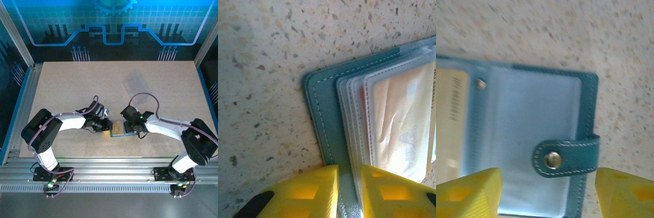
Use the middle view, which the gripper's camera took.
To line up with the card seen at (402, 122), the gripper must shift right.
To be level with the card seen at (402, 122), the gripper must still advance 0.5 inches.
